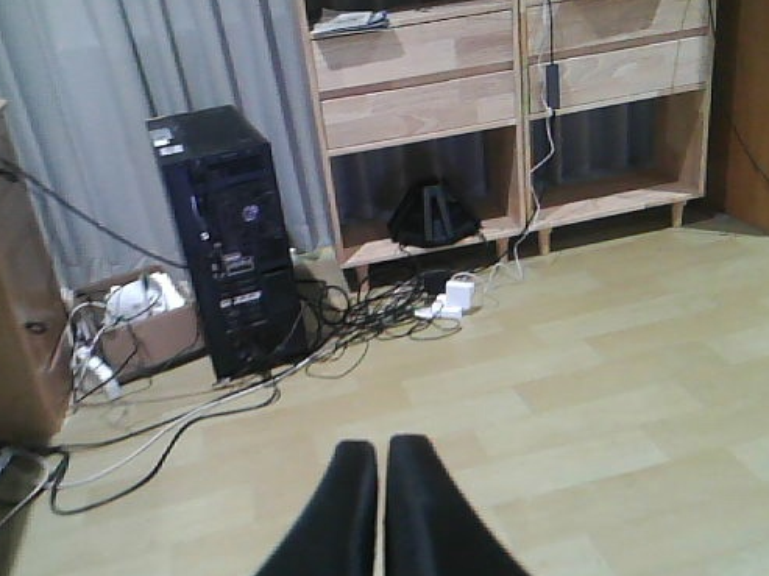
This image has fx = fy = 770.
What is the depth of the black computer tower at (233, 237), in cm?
179.7
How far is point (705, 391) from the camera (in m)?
1.69
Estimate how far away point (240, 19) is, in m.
2.35
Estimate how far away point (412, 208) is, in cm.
231.9
